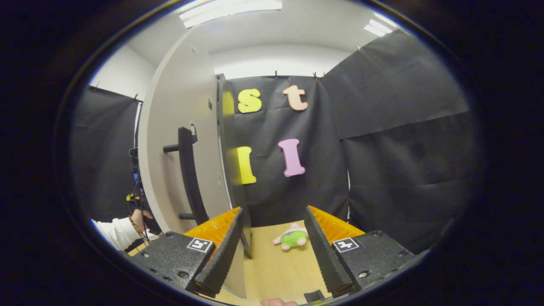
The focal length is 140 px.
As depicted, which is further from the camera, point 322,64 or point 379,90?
point 322,64

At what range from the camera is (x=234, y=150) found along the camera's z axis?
24.35 inches

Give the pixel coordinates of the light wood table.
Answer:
[276,272]

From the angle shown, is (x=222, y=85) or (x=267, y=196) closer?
(x=222, y=85)

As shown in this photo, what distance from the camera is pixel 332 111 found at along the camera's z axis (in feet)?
3.131

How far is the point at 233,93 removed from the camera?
99.5cm

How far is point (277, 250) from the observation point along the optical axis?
21.95 inches

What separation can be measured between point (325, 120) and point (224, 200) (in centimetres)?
91.8

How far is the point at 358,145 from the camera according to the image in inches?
30.20

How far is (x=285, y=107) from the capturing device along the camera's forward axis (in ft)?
3.235

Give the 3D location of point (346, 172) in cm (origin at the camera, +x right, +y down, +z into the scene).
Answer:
(55.3, 14.0, 91.7)

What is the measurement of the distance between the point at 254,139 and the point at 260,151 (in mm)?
113

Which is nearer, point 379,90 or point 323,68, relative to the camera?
point 379,90

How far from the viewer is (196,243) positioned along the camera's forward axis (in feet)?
0.199

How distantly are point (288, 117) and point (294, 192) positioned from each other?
63.0 centimetres

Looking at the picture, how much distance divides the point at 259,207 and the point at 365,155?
0.840 meters

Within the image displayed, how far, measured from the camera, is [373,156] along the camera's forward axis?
667 mm

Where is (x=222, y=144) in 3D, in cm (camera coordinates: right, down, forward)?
(-16.7, -4.3, 42.3)
